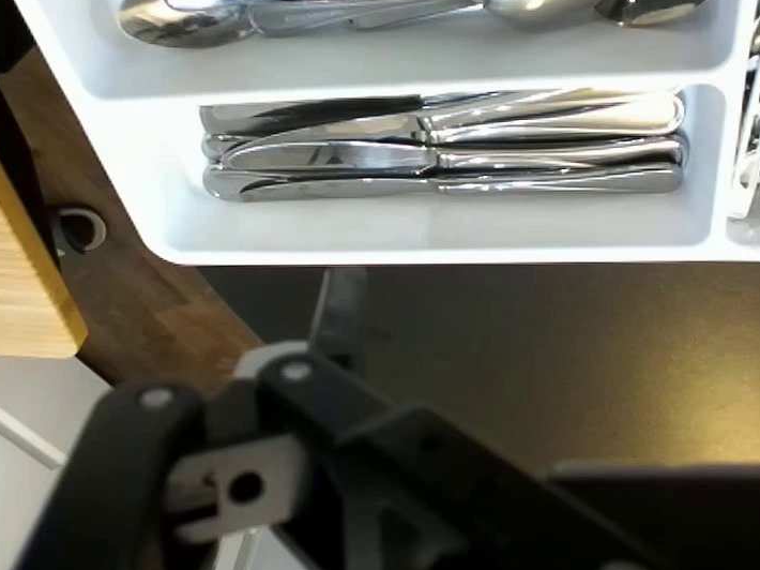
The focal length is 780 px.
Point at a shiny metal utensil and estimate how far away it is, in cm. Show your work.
Location: (650, 177)
Opposite edges: (205, 185), (681, 178)
Apparent span = sqrt((681 - 205)^2 + (185 - 178)^2) = 476 px
Actual span ≈ 24.0 cm
Depth = focal length * actual span / apparent span = 780 * 24.0 / 476 = 39.3 cm
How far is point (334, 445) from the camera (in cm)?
9.5
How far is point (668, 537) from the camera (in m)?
0.09
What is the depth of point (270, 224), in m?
0.41
